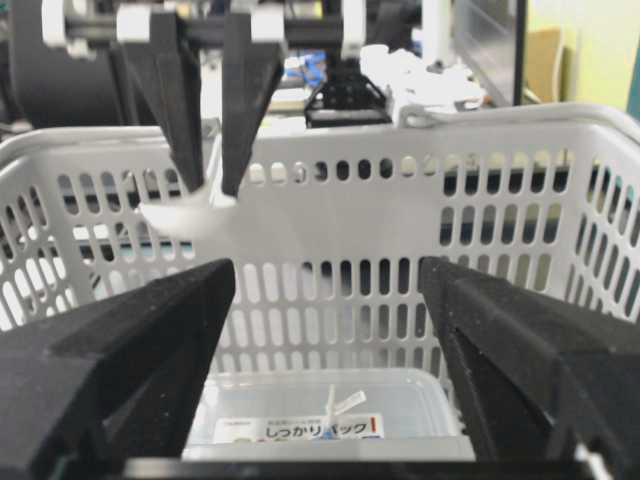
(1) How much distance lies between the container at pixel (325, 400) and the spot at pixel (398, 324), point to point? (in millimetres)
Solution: Approx. 67 millimetres.
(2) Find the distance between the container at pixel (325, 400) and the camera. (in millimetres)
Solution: Approx. 379 millimetres.
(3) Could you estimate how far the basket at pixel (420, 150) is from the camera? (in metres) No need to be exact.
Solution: Approx. 0.35 metres.
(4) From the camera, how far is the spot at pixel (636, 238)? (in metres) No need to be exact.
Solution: Approx. 0.30 metres.
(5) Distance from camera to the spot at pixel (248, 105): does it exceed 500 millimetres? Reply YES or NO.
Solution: NO.
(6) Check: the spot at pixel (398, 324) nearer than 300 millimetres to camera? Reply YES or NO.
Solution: NO.
